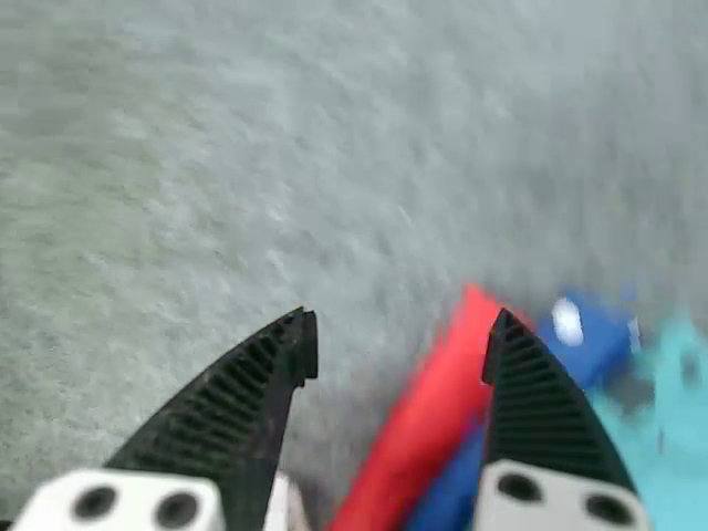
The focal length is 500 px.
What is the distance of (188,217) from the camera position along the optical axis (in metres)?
0.22

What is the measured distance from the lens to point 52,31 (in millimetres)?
198

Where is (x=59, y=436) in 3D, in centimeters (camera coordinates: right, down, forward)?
(-13.7, 8.5, 23.9)

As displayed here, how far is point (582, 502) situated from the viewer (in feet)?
0.24

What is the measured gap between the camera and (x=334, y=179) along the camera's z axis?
0.709 ft

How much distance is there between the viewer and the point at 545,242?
227 millimetres

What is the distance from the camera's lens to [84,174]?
0.21 metres

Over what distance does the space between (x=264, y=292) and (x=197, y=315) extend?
33 millimetres

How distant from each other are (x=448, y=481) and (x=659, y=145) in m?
0.17

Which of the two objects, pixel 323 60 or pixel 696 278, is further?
pixel 696 278

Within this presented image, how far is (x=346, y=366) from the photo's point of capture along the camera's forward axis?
0.24 meters

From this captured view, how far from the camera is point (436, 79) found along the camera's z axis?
0.21 meters

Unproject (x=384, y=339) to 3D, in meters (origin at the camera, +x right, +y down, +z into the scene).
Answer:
(0.017, 0.038, 0.235)

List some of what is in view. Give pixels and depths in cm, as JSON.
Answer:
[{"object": "teal shirt", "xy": [663, 382], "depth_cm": 20.1}, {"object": "blue shirt", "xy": [575, 328], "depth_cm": 21.2}, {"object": "red shirt", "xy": [437, 426], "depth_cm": 22.0}]

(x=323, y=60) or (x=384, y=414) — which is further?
(x=384, y=414)

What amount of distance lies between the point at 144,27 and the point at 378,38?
9.3cm

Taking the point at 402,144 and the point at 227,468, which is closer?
the point at 227,468

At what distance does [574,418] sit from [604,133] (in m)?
0.16
